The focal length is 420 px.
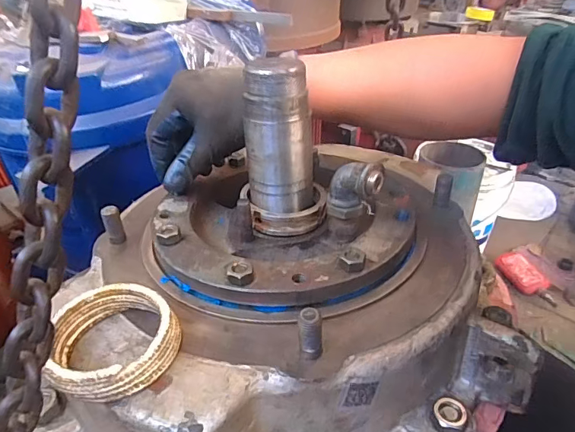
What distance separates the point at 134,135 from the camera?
60.1cm

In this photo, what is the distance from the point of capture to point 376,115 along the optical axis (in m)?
0.419

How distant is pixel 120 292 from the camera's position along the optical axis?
1.046ft

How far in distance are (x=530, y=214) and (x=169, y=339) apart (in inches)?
59.47

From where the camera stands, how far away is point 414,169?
0.517 metres

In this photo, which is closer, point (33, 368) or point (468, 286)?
point (33, 368)

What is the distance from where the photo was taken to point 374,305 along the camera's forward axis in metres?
0.320

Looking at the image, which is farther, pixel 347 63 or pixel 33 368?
pixel 347 63

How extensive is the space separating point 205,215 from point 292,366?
19.9cm

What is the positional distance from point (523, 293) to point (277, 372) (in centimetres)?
116.1

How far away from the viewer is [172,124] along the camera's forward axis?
40.1 centimetres

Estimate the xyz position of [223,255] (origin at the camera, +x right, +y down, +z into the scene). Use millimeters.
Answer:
(-53, 32, 347)

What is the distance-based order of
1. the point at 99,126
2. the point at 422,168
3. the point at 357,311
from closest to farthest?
the point at 357,311, the point at 422,168, the point at 99,126

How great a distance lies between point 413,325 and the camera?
0.996 feet

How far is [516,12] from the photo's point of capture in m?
1.578

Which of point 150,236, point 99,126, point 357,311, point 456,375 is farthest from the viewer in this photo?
point 99,126

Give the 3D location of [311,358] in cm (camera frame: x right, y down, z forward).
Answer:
(1.6, 9.4, 28.0)

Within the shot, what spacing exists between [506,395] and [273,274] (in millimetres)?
206

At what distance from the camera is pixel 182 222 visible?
0.391m

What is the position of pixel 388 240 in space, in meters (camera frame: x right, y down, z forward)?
(0.084, 0.021, 0.354)

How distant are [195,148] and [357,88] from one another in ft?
0.536

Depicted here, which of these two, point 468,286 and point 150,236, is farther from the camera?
point 150,236

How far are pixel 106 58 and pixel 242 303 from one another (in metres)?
0.438
